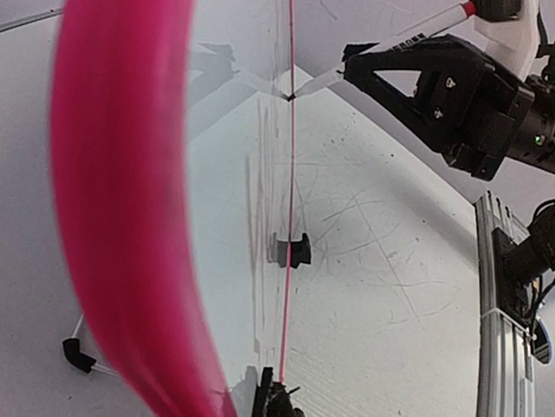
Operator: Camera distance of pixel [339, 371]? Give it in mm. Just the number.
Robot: 328
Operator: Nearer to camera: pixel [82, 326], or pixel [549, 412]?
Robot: pixel [82, 326]
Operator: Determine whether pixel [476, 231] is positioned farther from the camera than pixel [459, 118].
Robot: yes
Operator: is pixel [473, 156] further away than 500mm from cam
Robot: no
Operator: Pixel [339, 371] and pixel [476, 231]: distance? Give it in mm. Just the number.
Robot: 436
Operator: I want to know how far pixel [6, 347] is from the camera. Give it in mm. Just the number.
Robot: 204
